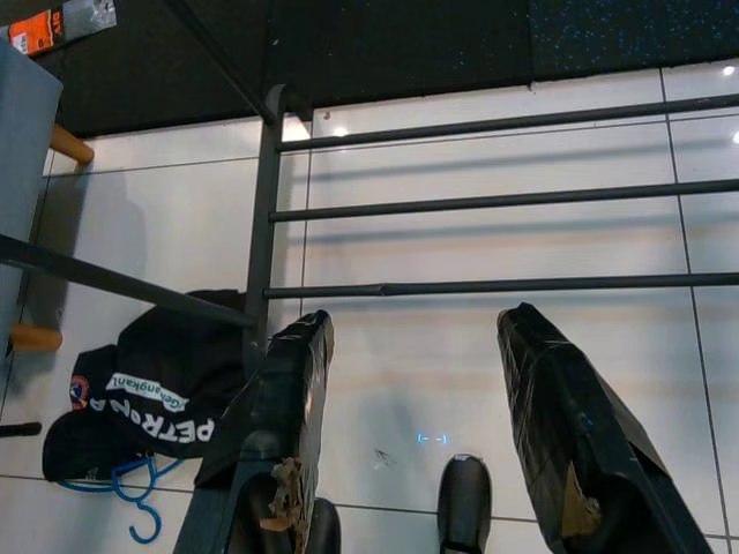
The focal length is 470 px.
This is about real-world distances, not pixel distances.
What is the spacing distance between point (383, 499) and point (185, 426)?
287mm

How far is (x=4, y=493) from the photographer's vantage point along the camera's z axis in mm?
739

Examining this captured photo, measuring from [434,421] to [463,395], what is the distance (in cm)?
5.1

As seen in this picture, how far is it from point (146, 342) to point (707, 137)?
82.3 cm

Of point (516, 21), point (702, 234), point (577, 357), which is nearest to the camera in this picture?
point (577, 357)

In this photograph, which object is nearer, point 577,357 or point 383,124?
point 577,357

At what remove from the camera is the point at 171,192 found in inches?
31.21

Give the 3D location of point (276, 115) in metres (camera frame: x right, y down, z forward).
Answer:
(-0.130, -0.221, 0.636)

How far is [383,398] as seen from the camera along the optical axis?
63.2 cm

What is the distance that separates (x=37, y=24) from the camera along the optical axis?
91.1 centimetres

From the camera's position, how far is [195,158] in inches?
31.29

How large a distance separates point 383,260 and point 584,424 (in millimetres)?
616

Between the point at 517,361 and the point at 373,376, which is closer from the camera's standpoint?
the point at 517,361

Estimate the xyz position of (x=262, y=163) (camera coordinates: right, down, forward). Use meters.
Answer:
(-0.146, -0.153, 0.625)

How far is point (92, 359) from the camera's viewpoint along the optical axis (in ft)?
2.40

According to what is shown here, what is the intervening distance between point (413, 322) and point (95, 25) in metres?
0.83

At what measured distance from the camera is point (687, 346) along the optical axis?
56.0cm

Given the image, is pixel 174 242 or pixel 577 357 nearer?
pixel 577 357

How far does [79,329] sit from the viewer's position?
0.77m

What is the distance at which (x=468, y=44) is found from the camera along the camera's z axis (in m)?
0.71

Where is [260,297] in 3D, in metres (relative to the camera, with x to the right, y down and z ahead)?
(-0.136, 0.025, 0.572)

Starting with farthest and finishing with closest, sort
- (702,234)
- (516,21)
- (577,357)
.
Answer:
(516,21)
(702,234)
(577,357)

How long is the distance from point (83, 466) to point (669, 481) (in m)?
0.83
